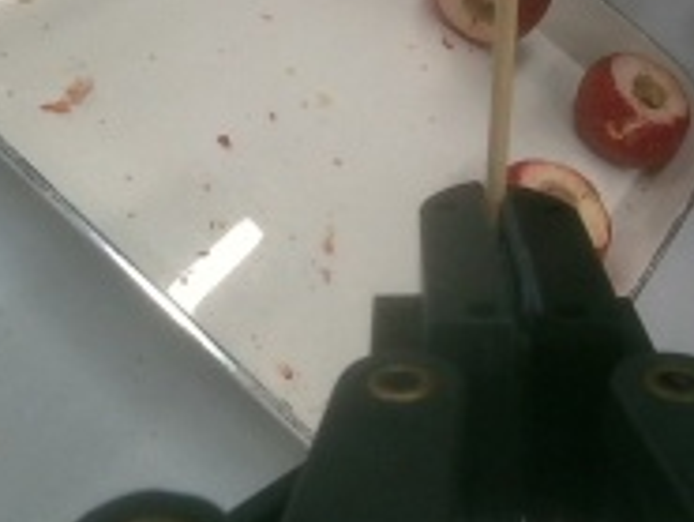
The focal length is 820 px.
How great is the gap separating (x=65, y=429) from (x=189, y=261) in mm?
37

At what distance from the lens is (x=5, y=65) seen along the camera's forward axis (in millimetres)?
166

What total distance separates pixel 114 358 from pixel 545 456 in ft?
0.302

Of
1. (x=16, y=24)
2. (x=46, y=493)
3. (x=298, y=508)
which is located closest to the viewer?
(x=298, y=508)

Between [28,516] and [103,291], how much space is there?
40 mm

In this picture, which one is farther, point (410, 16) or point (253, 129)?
point (410, 16)

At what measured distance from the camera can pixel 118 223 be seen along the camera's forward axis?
0.158m

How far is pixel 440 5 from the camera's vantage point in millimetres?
208

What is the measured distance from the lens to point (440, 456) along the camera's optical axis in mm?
62

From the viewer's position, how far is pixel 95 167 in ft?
0.531

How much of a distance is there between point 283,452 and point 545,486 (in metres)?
0.078

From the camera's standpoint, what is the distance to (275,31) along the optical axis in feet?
0.631

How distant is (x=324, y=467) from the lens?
0.202 feet

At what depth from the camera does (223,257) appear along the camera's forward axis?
161mm

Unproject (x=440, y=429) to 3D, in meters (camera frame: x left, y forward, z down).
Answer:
(-0.008, 0.065, 0.013)

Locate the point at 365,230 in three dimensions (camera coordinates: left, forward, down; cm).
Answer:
(-0.4, 17.4, -0.7)

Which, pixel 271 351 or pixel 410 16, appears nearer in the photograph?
pixel 271 351

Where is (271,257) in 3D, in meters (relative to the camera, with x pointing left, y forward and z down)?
(0.014, 0.164, -0.001)

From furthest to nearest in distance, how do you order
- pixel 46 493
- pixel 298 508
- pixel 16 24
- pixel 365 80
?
pixel 365 80
pixel 16 24
pixel 46 493
pixel 298 508

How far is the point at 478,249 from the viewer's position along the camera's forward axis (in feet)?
0.299

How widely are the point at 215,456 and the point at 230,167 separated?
59 mm

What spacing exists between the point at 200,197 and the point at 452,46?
3.29 inches
